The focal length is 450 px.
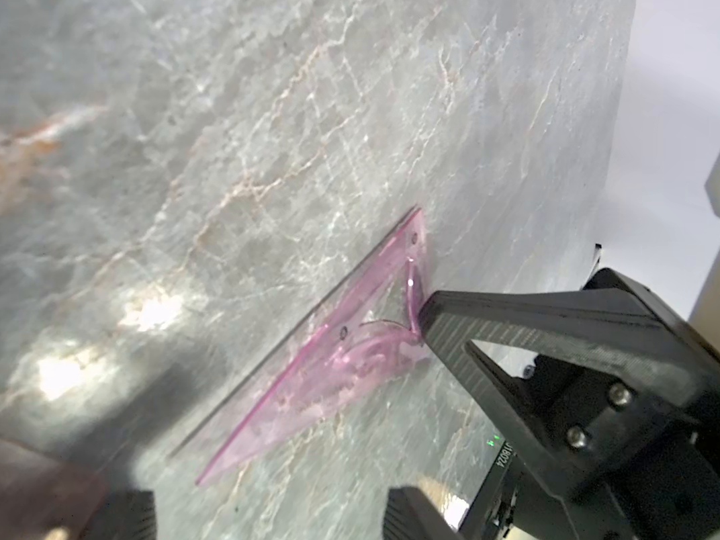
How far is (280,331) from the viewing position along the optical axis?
120mm

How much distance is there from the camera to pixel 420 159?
0.550ft

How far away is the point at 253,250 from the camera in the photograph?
105mm

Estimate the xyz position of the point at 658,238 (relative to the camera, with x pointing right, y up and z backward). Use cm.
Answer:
(30.1, 3.2, -55.6)

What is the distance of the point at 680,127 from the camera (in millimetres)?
492

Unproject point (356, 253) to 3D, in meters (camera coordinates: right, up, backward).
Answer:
(-0.002, 0.005, -0.144)

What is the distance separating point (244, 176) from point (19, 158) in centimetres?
4.7

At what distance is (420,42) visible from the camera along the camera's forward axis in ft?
0.490

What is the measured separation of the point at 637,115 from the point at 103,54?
53.6 cm

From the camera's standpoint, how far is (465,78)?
0.605ft

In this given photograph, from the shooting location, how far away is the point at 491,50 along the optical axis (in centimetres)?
20.0

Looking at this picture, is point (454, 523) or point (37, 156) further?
point (454, 523)

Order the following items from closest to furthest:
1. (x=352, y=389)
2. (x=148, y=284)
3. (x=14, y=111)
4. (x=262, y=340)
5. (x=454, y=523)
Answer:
1. (x=14, y=111)
2. (x=148, y=284)
3. (x=262, y=340)
4. (x=352, y=389)
5. (x=454, y=523)

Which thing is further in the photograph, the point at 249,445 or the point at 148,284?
the point at 249,445

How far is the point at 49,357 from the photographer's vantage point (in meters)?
0.068

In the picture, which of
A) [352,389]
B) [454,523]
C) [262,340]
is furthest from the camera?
[454,523]

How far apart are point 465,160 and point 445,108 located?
0.105 ft

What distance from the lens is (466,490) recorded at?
0.321m

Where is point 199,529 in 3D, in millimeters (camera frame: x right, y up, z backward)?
(-40, -61, -108)

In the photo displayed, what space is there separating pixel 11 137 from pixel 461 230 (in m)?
0.182

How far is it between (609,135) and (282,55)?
457 millimetres

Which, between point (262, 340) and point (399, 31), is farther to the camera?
point (399, 31)

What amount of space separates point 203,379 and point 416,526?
0.051 m
